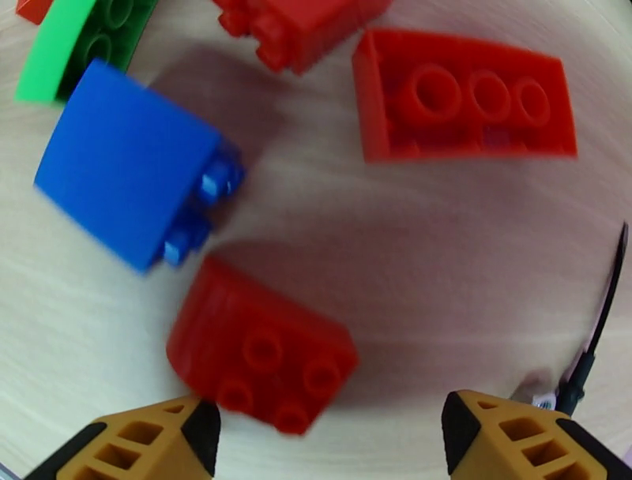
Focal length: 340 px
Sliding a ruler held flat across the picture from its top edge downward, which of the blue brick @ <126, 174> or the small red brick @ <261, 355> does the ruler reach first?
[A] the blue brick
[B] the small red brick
A
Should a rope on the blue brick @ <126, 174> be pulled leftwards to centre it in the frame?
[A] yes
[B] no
B
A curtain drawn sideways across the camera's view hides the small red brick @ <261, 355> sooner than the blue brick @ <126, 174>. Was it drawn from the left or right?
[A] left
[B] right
B
